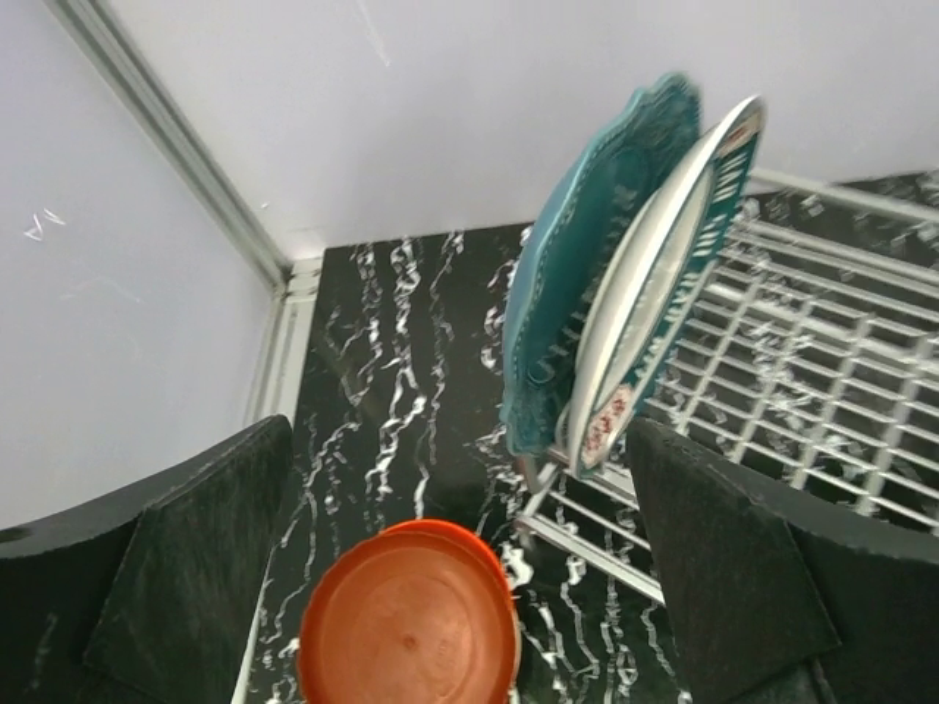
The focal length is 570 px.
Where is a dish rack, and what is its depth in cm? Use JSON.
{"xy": [800, 373], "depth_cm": 54.6}
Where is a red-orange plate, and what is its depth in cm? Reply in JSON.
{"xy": [408, 624], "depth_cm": 46.9}
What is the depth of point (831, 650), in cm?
6.8
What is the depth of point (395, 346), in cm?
64.9
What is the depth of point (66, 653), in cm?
6.5
